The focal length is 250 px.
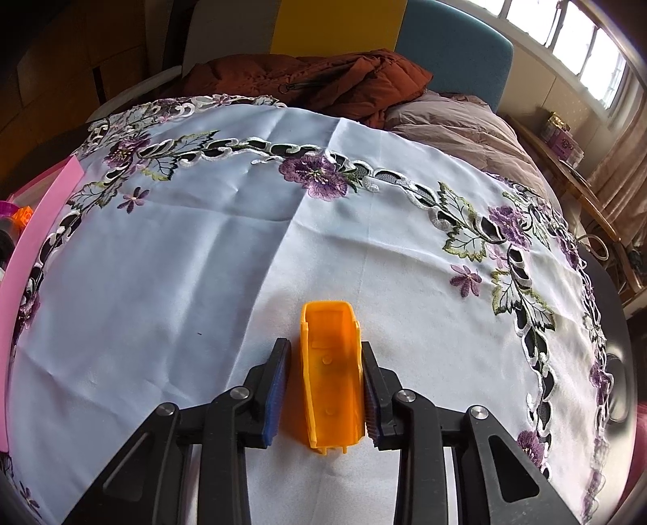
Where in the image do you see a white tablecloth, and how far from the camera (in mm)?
(182,263), 131 mm

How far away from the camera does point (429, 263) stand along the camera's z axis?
160mm

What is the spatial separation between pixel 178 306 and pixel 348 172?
0.546 feet

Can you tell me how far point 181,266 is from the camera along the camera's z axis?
13.0cm

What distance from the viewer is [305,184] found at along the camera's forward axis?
17.9 centimetres

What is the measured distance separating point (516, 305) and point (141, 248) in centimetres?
27.9

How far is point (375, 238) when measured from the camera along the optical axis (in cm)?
16.3

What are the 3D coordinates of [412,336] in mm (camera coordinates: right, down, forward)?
(51, 31, 133)

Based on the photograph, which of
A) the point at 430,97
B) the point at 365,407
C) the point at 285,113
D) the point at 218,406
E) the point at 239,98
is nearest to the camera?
the point at 218,406

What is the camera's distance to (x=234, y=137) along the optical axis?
20.5 cm

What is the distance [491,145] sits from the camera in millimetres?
319

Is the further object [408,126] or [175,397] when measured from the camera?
[408,126]

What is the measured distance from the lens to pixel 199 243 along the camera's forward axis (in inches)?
5.49

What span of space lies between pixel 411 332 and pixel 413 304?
0.060 ft

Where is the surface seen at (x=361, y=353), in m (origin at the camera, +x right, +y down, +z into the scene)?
(0.017, 0.031, 0.104)

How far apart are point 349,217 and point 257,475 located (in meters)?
0.165

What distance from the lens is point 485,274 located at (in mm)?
164

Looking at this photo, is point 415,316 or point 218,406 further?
point 415,316
